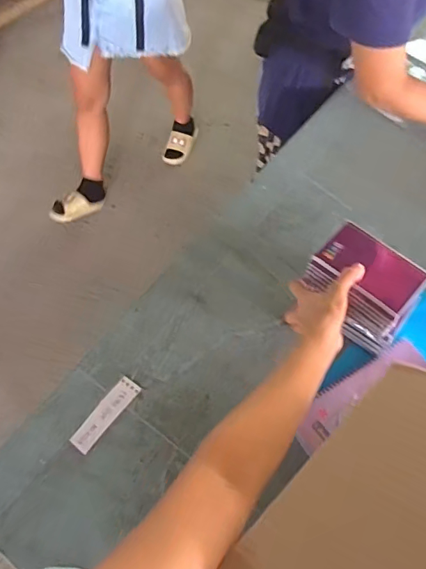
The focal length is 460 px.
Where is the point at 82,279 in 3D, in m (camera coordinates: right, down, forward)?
(-0.650, -0.022, 2.293)

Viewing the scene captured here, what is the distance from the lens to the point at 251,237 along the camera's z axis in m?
0.79

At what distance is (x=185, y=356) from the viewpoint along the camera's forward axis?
675mm

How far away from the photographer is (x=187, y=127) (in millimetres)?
2359

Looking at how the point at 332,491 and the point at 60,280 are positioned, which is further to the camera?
the point at 60,280

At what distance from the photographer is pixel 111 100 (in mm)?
1930

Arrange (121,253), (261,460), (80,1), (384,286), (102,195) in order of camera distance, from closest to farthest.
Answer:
(261,460) < (384,286) < (80,1) < (102,195) < (121,253)

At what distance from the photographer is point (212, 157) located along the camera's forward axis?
7.968 ft

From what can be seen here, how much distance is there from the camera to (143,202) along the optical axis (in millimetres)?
2256

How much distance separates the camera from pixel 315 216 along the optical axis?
818 millimetres

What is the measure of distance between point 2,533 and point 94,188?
1650mm

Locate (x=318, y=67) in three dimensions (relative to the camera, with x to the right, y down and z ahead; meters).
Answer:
(0.219, -0.449, 0.990)

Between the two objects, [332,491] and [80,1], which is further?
[80,1]

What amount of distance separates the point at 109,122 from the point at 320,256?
159.3cm

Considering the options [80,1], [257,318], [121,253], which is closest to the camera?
[257,318]

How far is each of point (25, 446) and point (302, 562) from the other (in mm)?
441

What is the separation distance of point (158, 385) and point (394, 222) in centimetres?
47.3

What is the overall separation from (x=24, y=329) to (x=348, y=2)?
201.1 centimetres

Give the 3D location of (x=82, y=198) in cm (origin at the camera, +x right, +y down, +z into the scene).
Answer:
(-56.3, -37.0, 200.7)

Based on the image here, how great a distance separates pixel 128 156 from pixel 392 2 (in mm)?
1560

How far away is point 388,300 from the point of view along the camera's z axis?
598mm

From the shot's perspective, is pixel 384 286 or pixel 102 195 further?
pixel 102 195

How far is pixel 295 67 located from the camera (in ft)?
3.29
